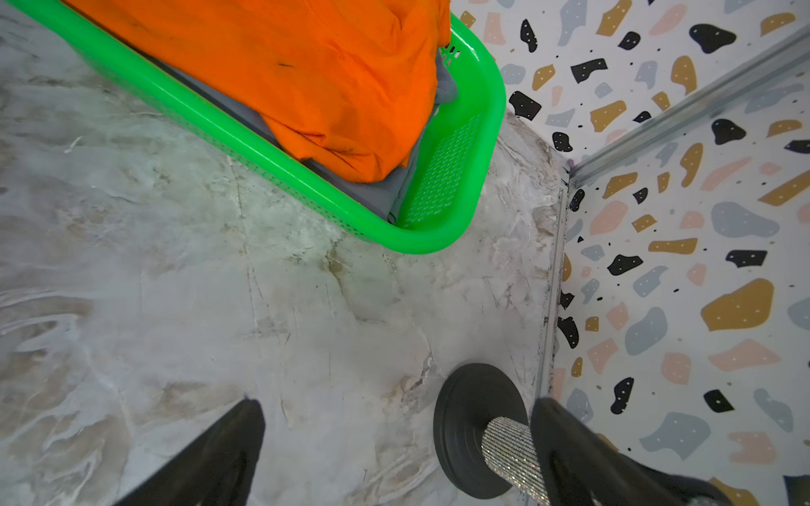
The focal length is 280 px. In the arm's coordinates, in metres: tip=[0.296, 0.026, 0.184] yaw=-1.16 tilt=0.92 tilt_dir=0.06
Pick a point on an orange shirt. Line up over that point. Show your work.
Orange shirt: pixel (330, 65)
Going straight down, the gripper lands at: (316, 387)
Offset right in the image ≈ -0.030 m (as if seen from straight overhead; perspective puts the point's pixel right of the landing spot)
Offset up in the image ≈ 0.249 m
Image right, in the arm's axes = (cos(yaw), sin(yaw)) = (cos(-1.16), sin(-1.16)) = (0.399, -0.917)
Image up, in the arm's axes = (-sin(yaw), cos(yaw)) = (0.917, 0.399)
Move = offset right × image right + offset up × image up = -0.030 × (0.399, -0.917) + 0.249 × (0.917, 0.399) = (0.216, 0.127) m
Target = tip + move = (0.296, 0.026) + (0.216, 0.127) = (0.512, 0.153) m
Length of the move = √(0.216² + 0.127²) = 0.251 m
Lined up to begin with (within 0.02 m)? 0.251 ≥ 0.02, so no
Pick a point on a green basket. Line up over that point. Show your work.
Green basket: pixel (460, 138)
Going straight down, the gripper lands at: (316, 387)
Offset right in the image ≈ 0.119 m
Offset up in the image ≈ 0.241 m
Image right, in the arm's axes = (cos(yaw), sin(yaw)) = (cos(-1.16), sin(-1.16)) = (0.399, -0.917)
Image up, in the arm's axes = (-sin(yaw), cos(yaw)) = (0.917, 0.399)
Move = offset right × image right + offset up × image up = 0.119 × (0.399, -0.917) + 0.241 × (0.917, 0.399) = (0.268, -0.013) m
Target = tip + move = (0.296, 0.026) + (0.268, -0.013) = (0.564, 0.013) m
Length of the move = √(0.268² + (-0.013)²) = 0.268 m
Lined up to begin with (within 0.02 m)? 0.268 ≥ 0.02, so no
